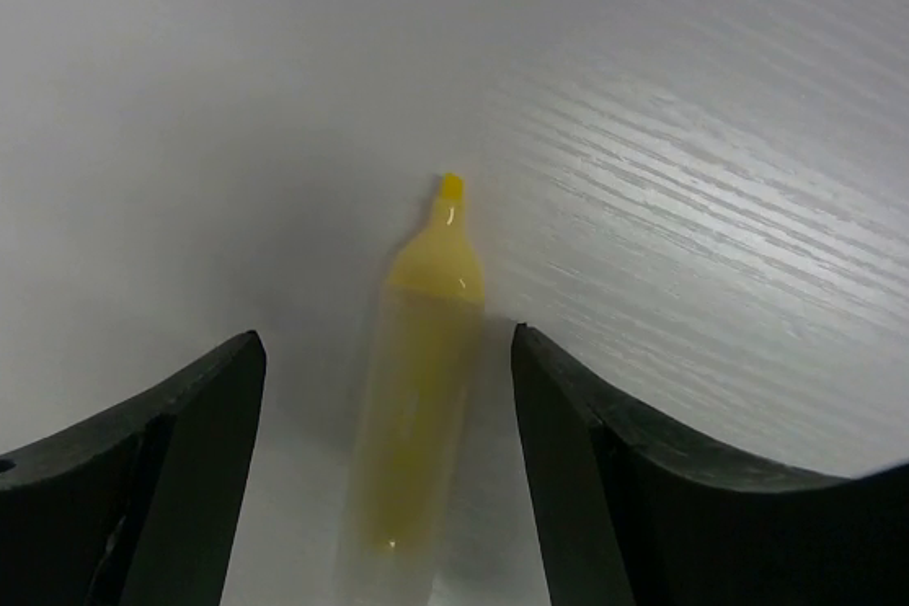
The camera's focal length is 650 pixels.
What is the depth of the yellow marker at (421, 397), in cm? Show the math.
Real size: about 2.2 cm
Endpoints: (367, 388), (464, 405)
Size in the image = sqrt((464 - 367)^2 + (405 - 388)^2) = 98 px
Distance from the camera = focal length * real size / size in the image = 650 * 2.2 / 98 = 14.6 cm
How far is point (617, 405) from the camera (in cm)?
9.6
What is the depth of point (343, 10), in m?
0.14
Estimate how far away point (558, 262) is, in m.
0.14
